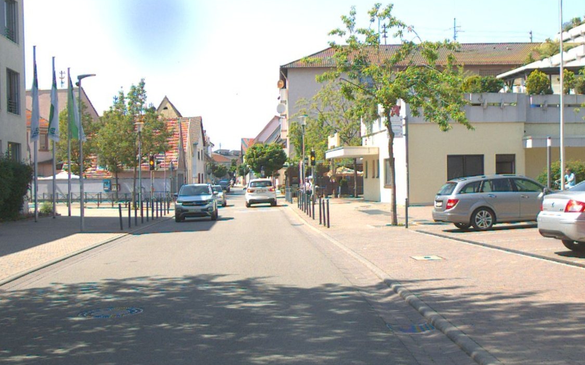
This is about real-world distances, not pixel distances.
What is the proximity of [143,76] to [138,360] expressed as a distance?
4819 centimetres

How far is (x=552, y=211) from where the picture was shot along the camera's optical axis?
50.9 ft

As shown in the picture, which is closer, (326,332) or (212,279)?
(326,332)

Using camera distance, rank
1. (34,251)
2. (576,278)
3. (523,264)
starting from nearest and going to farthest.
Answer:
(576,278), (523,264), (34,251)

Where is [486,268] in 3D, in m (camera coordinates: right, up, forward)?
(3.06, -1.30, 13.17)

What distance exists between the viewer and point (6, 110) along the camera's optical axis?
1517 inches

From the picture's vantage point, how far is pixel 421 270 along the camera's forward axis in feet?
43.4

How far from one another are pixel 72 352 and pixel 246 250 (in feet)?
32.1

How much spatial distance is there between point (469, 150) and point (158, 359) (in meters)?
36.3

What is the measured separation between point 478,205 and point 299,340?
16029 millimetres

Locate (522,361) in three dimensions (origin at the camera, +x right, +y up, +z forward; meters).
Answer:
(1.85, -1.37, 6.74)

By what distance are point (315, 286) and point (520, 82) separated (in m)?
36.9

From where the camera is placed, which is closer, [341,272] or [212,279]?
[212,279]

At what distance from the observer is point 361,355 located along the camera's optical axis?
7.28 m

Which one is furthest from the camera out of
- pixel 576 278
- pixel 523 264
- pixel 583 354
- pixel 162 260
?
pixel 162 260

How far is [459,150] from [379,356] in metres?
35.5

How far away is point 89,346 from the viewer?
7.75 meters

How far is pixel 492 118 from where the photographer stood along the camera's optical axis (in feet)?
137

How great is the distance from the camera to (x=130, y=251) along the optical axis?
18075 mm

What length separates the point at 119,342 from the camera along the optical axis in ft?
25.7

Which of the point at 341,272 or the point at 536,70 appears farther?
the point at 536,70

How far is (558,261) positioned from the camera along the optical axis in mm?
13803

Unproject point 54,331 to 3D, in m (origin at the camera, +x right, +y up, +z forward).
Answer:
(-2.44, -1.46, 8.65)
